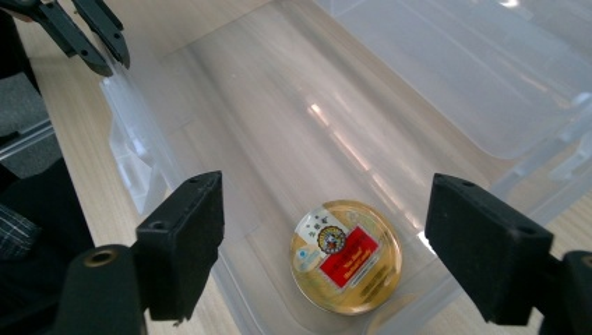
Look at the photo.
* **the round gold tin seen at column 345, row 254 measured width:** 2.6 inches
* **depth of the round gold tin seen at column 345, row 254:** 7.4 inches
